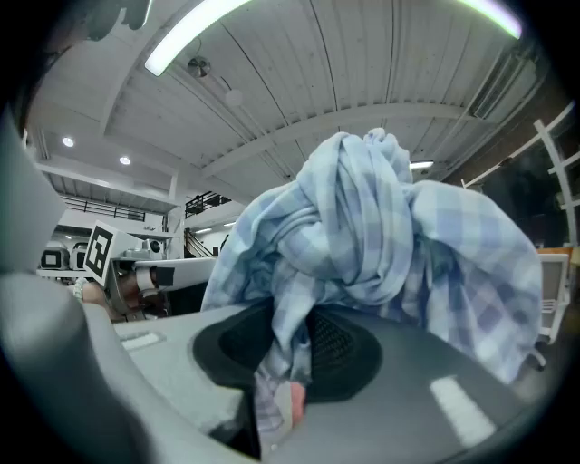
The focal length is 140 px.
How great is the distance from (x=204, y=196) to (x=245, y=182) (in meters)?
3.421

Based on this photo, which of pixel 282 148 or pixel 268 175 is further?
pixel 268 175

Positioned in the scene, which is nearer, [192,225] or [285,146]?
[285,146]

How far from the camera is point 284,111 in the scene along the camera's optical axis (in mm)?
1569

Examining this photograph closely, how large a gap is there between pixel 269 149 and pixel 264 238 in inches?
109.01

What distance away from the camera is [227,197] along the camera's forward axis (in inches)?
130.34

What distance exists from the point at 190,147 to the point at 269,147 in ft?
4.659

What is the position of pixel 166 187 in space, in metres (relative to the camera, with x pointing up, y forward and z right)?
(1.116, 2.657, -3.139)

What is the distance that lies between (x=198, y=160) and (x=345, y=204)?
124.74 inches

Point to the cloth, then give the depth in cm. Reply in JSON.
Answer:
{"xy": [381, 227], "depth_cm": 6.3}

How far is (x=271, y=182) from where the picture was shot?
3574 millimetres

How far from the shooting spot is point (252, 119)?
154.4 cm

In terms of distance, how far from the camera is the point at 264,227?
7.8 cm

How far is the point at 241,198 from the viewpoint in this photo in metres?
3.839

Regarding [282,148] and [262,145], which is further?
[282,148]

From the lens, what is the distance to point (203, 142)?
1.848 meters

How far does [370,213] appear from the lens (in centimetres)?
6.3

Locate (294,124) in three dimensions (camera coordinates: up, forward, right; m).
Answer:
(1.658, 1.807, 0.053)
